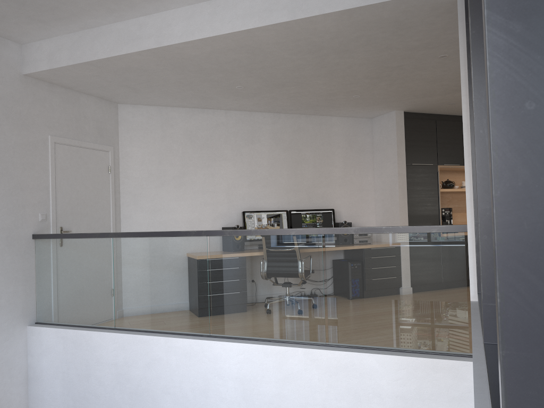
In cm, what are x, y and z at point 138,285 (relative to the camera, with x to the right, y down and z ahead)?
(-121, 74, 426)

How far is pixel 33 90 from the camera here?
15.9 ft

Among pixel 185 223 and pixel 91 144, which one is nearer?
pixel 91 144

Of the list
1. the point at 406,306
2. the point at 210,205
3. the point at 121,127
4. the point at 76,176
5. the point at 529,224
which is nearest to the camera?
the point at 529,224

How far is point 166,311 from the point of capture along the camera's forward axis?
415cm

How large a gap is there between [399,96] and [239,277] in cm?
355

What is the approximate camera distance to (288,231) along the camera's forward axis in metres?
3.69

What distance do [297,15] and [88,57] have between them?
2063mm

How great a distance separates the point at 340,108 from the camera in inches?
262

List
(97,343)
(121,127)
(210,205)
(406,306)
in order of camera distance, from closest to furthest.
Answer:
(406,306), (97,343), (121,127), (210,205)

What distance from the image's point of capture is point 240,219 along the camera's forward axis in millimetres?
6576

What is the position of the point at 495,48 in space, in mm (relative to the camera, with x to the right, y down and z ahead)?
(370, -257, 778)

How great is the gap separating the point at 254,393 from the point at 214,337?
0.57 meters

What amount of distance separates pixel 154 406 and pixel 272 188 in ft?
11.5

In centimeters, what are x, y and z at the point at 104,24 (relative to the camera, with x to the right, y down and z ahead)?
(-153, -164, 430)

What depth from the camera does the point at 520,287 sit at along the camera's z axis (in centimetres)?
76

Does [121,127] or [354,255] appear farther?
[121,127]

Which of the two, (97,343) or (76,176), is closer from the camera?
(97,343)

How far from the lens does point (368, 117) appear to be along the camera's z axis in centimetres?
735

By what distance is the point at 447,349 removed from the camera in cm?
326

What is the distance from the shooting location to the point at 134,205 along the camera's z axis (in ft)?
19.8

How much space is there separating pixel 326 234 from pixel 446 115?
4.72m

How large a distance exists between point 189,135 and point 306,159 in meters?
1.77
